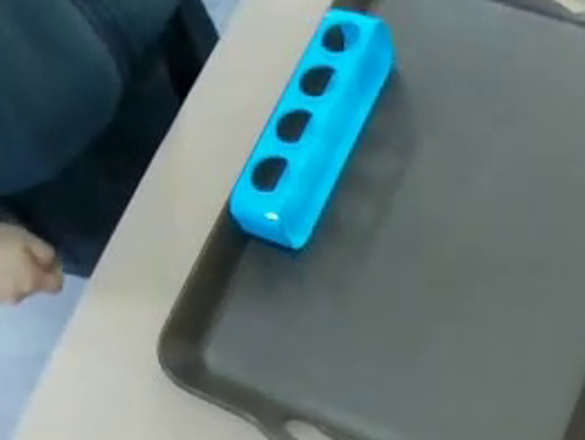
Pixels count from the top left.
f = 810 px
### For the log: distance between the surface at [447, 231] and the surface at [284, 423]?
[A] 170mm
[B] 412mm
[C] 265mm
A

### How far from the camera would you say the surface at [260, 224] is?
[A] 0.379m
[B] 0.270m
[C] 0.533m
C

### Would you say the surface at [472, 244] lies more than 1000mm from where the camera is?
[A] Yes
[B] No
B

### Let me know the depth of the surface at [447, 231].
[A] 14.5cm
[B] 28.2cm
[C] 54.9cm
C

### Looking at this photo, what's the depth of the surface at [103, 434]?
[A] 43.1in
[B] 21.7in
B

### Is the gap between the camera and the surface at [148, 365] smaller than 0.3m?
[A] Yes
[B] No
B

